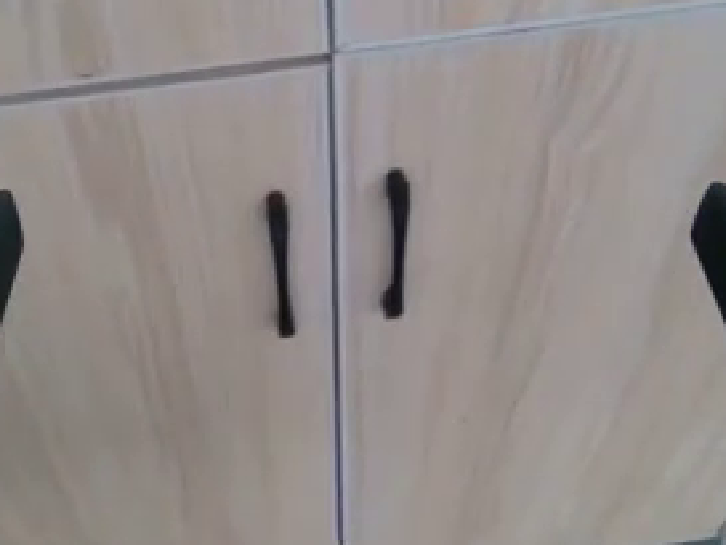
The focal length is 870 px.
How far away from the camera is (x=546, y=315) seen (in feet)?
2.402

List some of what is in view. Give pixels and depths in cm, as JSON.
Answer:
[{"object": "cabinet doors", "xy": [317, 307], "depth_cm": 64.9}]

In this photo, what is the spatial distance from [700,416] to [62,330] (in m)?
0.687

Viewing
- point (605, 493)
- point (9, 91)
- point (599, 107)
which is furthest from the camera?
point (605, 493)

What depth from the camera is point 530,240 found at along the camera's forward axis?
0.643 metres

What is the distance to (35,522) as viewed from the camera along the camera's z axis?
0.780m

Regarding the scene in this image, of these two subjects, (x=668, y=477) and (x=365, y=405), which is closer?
(x=365, y=405)

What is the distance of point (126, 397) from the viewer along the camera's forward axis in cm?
69.3

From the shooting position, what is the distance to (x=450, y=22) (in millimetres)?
465

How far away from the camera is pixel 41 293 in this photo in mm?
573

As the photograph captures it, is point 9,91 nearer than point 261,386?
Yes

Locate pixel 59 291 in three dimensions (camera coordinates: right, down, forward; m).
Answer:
(-0.205, 0.012, 0.574)

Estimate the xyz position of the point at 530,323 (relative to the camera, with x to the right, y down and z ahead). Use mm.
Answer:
(138, 41, 737)

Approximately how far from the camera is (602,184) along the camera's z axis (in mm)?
613

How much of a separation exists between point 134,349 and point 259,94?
0.262 meters

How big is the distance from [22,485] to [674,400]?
64.5 centimetres

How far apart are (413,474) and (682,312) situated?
0.311 m

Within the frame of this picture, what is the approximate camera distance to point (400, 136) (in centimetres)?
52.4
